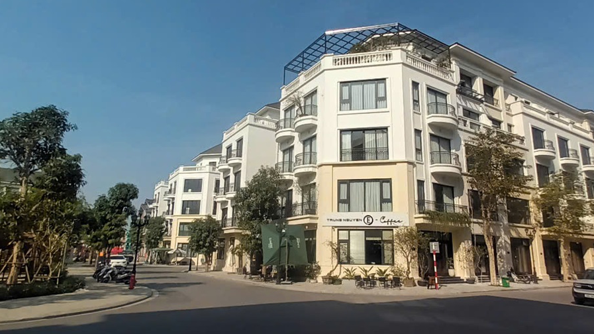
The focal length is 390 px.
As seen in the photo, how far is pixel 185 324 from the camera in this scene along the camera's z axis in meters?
9.93

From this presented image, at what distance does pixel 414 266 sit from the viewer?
2403cm

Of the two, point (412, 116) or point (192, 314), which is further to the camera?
point (412, 116)

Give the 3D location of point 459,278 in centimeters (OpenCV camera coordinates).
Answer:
(1098, 753, 2597)

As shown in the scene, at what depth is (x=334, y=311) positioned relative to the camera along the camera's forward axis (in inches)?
492

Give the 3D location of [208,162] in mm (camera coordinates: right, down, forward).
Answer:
(-13445, -776, 60404)

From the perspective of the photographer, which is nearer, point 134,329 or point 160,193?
point 134,329

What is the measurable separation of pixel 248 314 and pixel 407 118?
64.1 feet

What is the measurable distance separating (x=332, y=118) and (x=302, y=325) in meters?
19.9

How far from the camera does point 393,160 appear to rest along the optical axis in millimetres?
26179

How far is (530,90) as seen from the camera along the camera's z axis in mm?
39402

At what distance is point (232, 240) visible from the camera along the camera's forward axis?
37.8 m

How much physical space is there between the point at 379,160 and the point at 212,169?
37.9 meters

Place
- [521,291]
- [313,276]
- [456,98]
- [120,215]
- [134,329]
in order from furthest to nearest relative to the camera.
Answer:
1. [120,215]
2. [456,98]
3. [313,276]
4. [521,291]
5. [134,329]

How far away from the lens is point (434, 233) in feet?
87.1

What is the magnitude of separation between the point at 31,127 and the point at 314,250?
17.8 meters

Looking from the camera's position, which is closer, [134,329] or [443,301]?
[134,329]

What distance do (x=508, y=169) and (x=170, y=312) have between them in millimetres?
26996

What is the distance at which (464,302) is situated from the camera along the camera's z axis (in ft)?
51.3

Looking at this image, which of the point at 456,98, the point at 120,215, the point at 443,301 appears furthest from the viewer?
the point at 120,215

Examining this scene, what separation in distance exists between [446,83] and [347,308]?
75.1 feet

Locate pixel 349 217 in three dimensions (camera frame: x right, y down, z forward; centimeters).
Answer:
(348, 333, 2557)

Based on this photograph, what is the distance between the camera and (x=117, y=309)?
43.4 feet
